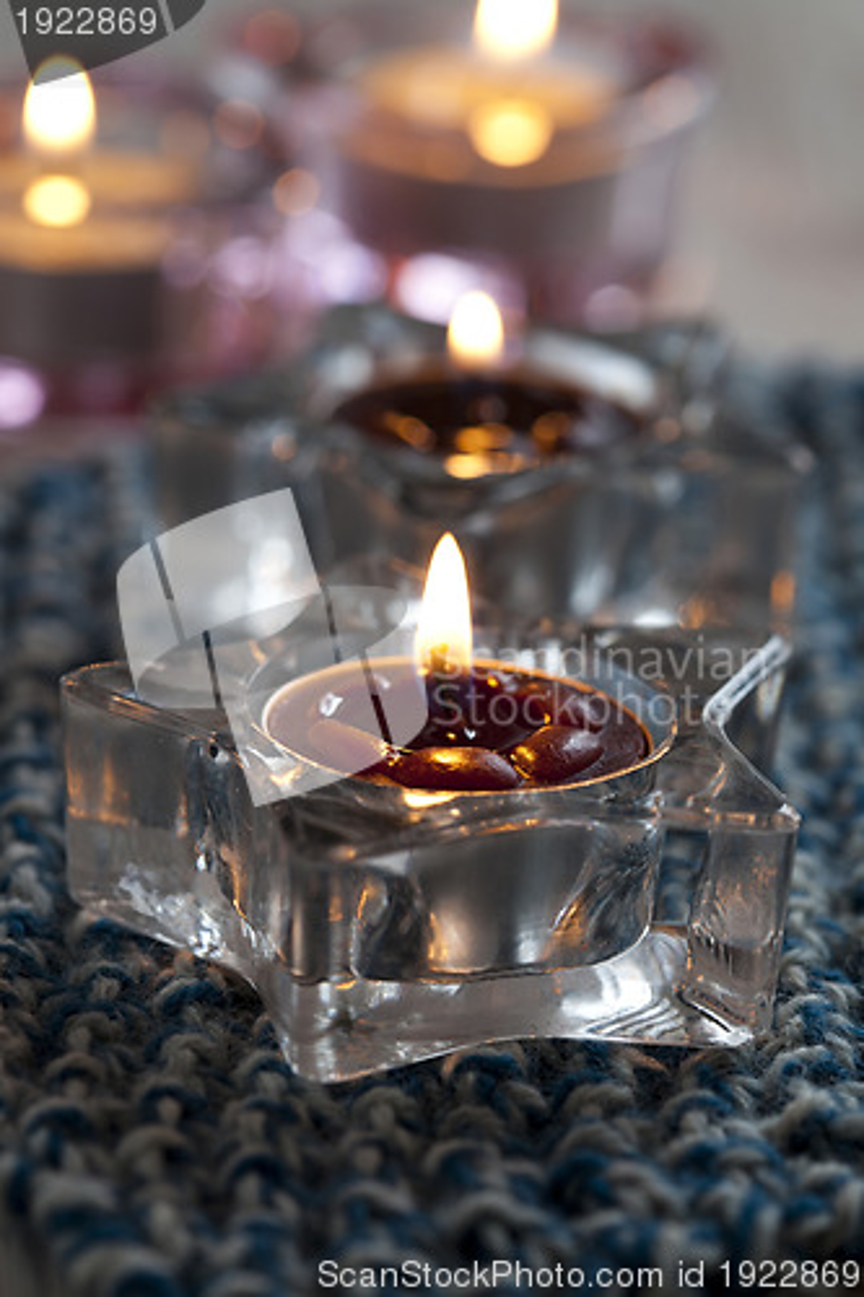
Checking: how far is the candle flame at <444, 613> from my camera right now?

approximately 30.2 cm

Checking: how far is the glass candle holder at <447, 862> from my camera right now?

approximately 27.7 cm

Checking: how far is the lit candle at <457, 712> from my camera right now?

approximately 29.5 cm

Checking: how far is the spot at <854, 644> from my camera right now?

approximately 39.1 cm

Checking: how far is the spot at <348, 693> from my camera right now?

approximately 29.7 cm

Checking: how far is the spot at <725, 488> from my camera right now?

approximately 38.9 cm

